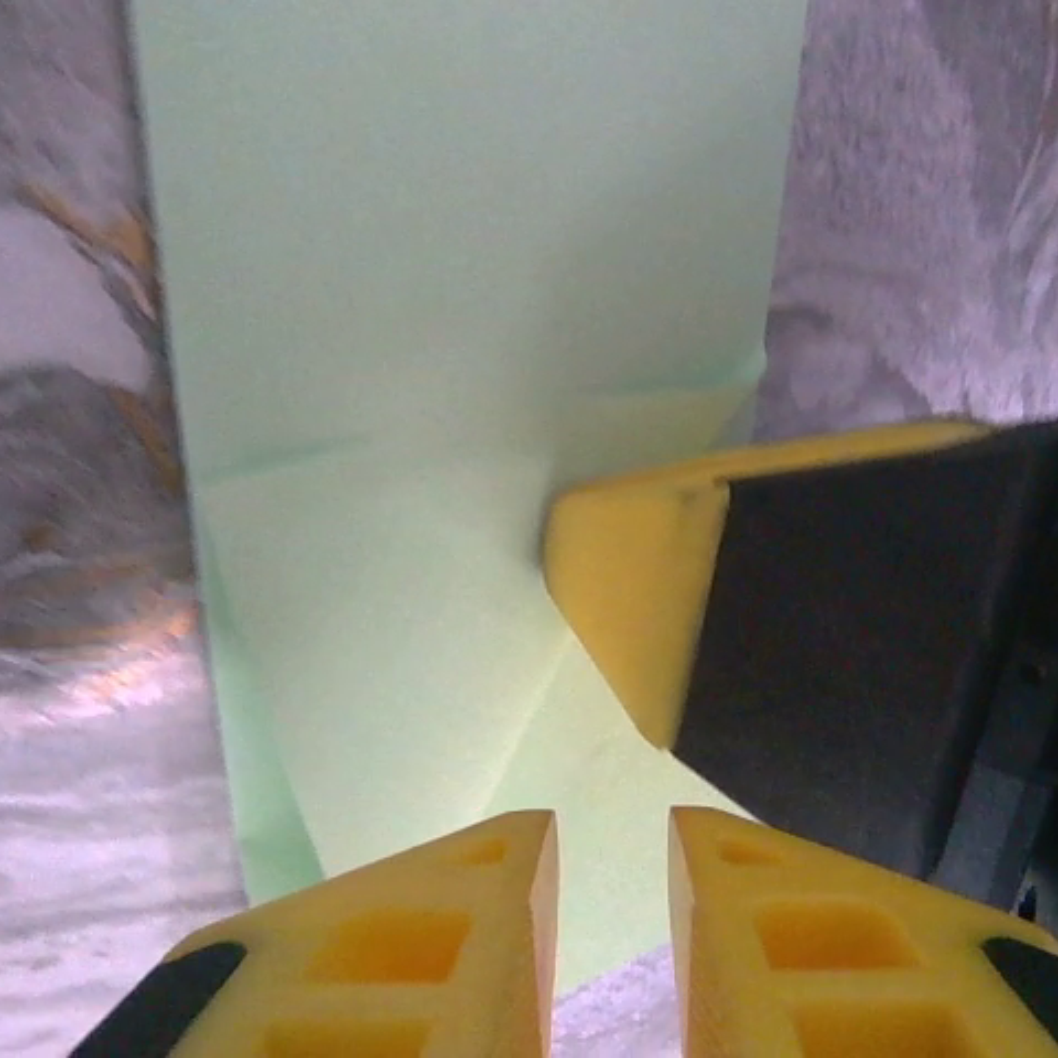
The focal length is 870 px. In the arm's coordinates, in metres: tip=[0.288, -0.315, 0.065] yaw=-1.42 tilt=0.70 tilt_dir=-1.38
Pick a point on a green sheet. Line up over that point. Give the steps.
Green sheet: pixel (470, 232)
Going straight down, the gripper lands at: (394, 664)
Offset right in the image ≈ 0.016 m
Offset up in the image ≈ 0.059 m
Image right, in the arm's axes = (cos(yaw), sin(yaw)) = (cos(-1.42), sin(-1.42)) = (0.150, -0.989)
Image up, in the arm's axes = (-sin(yaw), cos(yaw)) = (0.989, 0.150)
Move = offset right × image right + offset up × image up = 0.016 × (0.150, -0.989) + 0.059 × (0.989, 0.150) = (0.061, -0.007) m
Goal = tip + move = (0.288, -0.315) + (0.061, -0.007) = (0.349, -0.322) m
Length of the move = √(0.061² + (-0.007)²) = 0.061 m
Lined up already (within 0.02 m)? 0.061 ≥ 0.02, so no
